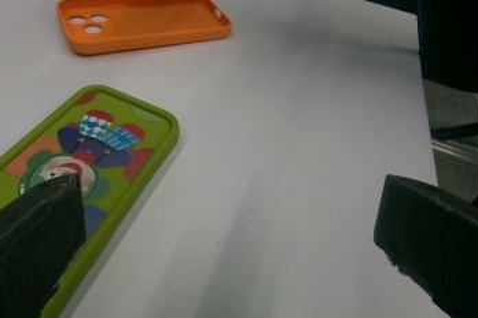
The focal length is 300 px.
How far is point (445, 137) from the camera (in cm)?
136.3
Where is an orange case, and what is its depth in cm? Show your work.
Location: (109, 25)
Opposite edges: (63, 27), (230, 27)
Span in pixels = 230 - 63 = 167 px
Physical span ~ 15.0 cm
Depth = focal length * physical span / span in pixels = 300 * 15.0 / 167 = 26.9 cm
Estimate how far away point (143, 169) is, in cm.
17.2
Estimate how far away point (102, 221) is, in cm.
15.0
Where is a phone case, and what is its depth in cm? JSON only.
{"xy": [107, 137], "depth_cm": 18.2}
